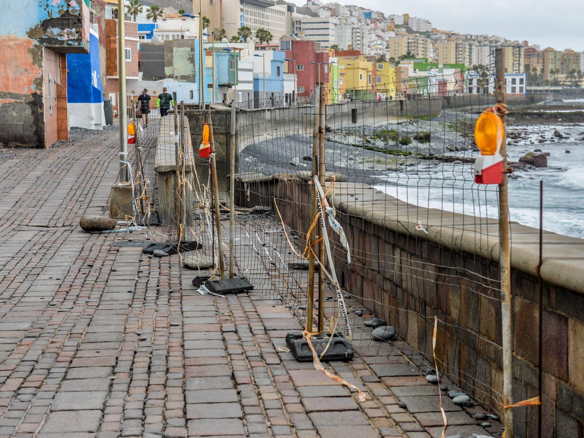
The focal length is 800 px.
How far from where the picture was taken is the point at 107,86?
47104 mm

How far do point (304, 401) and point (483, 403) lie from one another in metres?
1.09

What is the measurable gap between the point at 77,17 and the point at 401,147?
3079 cm

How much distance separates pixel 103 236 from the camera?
12.3 m

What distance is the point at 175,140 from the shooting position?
1212 cm

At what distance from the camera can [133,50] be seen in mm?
59491

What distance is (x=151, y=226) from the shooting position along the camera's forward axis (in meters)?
13.4

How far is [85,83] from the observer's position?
35206 millimetres

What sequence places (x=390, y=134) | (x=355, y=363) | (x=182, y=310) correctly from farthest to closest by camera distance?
(x=390, y=134)
(x=182, y=310)
(x=355, y=363)

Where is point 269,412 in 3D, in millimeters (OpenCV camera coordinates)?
(-133, 1152, 4756)

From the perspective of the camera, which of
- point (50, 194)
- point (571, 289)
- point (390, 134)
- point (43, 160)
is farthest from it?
point (390, 134)

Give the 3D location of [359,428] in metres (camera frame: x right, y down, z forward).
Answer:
(0.38, 1.19, 4.52)

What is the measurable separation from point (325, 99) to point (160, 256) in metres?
5.04

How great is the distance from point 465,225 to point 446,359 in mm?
913

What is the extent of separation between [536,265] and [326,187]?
5432mm

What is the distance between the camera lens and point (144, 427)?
177 inches

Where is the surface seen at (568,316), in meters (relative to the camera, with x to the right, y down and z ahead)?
(1.33, 0.47, 3.82)

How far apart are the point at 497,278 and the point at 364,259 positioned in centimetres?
281

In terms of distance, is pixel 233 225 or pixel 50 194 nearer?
pixel 233 225

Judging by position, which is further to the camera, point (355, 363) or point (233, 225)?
point (233, 225)

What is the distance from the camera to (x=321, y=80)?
18.4ft

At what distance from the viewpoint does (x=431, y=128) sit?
77.5 m

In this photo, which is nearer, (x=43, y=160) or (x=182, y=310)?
(x=182, y=310)
